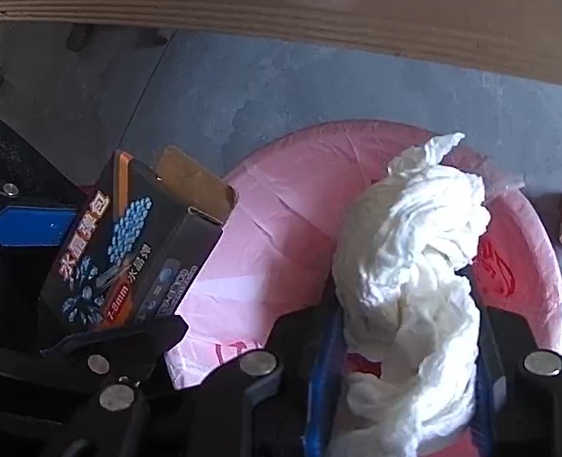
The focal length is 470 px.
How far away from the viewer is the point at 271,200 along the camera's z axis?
356 millimetres

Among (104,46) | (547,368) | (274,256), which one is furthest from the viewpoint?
(104,46)

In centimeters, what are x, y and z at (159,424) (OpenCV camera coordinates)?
(-2.3, 3.5, 7.7)

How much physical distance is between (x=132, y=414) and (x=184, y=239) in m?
0.094

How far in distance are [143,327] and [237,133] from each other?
0.522m

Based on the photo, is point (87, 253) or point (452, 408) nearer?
point (452, 408)

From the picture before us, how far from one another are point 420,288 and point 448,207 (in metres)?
0.018

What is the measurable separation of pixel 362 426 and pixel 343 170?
270 millimetres

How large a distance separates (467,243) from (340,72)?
1.848 feet

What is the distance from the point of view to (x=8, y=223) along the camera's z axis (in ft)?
0.529

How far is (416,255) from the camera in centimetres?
9.3

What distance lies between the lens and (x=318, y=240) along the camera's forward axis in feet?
1.473

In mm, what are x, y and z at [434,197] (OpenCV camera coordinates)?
(32, -6, 95)

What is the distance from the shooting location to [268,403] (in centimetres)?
8.0

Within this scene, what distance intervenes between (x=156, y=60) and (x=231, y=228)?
1.685ft

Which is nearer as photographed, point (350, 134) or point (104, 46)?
point (350, 134)

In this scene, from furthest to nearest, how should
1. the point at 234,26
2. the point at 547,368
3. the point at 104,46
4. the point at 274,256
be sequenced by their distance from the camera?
the point at 104,46
the point at 274,256
the point at 234,26
the point at 547,368

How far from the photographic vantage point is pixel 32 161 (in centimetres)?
29.5

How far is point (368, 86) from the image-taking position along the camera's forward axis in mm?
599

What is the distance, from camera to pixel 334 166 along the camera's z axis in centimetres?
33.7

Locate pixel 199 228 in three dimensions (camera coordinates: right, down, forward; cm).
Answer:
(-2.9, 0.1, 16.6)

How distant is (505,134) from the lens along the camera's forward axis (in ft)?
1.711

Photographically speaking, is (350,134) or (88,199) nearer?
(88,199)
